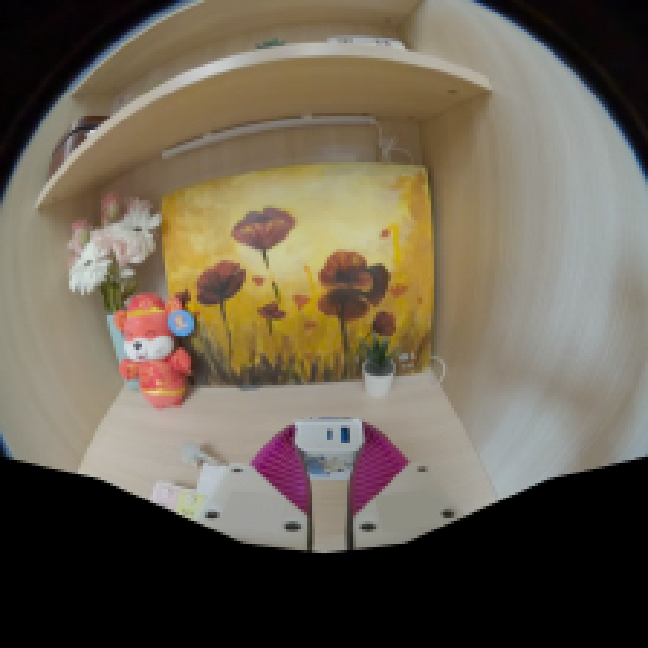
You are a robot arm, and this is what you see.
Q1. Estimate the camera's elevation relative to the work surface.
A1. 33.8 cm.

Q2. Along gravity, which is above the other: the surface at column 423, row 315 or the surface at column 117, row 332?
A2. The surface at column 117, row 332.

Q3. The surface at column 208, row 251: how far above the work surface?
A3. 27.1 cm.

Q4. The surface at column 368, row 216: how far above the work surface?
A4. 30.1 cm.

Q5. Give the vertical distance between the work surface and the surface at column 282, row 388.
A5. 0.0 cm.

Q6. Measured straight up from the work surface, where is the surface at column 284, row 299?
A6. 17.3 cm.

